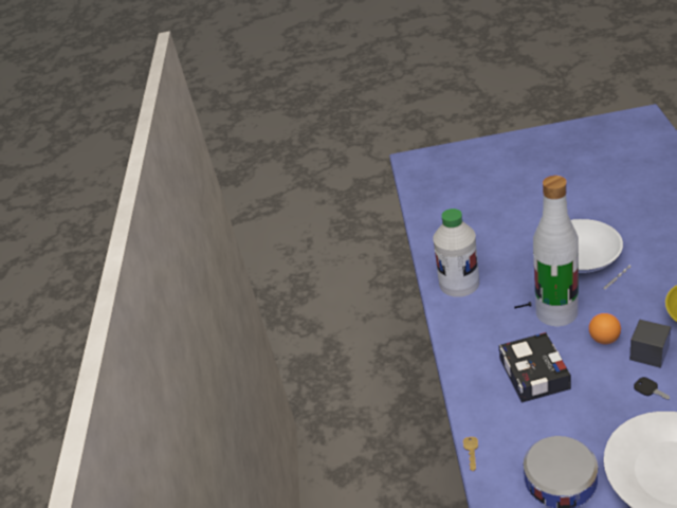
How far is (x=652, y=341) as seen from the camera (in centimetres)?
109.7

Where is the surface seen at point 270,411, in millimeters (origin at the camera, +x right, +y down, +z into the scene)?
(-144, 331, 1770)

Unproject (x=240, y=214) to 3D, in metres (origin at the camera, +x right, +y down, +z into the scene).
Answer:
(-0.336, -0.136, 2.889)

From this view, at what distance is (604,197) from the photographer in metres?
1.411

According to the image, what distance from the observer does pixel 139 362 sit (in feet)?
3.121

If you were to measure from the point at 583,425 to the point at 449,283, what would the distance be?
308mm

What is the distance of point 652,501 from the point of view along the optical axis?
95.8 cm

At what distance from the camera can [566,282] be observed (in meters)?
1.151

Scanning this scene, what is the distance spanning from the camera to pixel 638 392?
3.569 ft

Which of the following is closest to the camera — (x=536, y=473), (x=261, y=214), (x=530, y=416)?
(x=536, y=473)

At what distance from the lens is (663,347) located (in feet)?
3.583

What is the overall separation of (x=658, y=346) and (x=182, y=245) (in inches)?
26.93

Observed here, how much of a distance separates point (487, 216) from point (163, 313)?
603mm

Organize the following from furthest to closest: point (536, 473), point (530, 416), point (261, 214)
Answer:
point (261, 214) > point (530, 416) > point (536, 473)

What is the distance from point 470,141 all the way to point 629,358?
0.619m

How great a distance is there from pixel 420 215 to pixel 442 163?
0.525 ft

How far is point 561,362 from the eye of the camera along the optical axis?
1.110 m

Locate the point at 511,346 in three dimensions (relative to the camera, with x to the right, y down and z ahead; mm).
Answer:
(236, 126, 1147)

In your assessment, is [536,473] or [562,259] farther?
[562,259]

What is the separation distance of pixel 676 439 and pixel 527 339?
22.9 cm

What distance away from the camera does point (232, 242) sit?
168.5 cm

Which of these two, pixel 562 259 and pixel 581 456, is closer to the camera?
pixel 581 456

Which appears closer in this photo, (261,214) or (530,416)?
(530,416)
